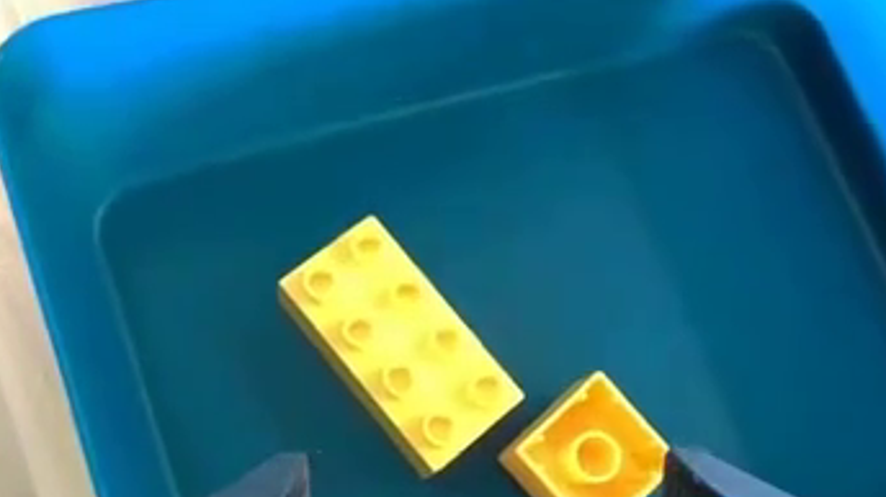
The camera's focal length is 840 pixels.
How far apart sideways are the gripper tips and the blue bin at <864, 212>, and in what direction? 14.1 cm right.
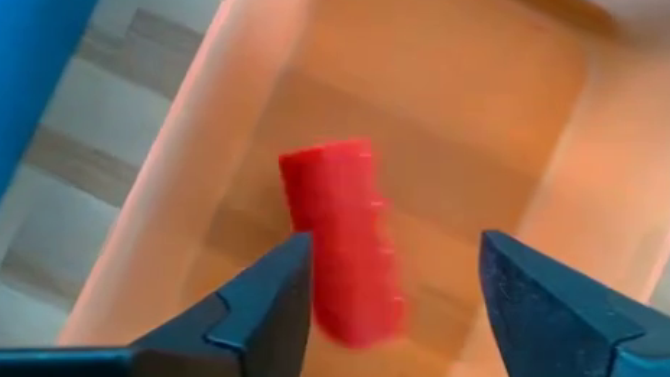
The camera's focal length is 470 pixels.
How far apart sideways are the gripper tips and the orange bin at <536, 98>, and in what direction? 5.9 cm right.
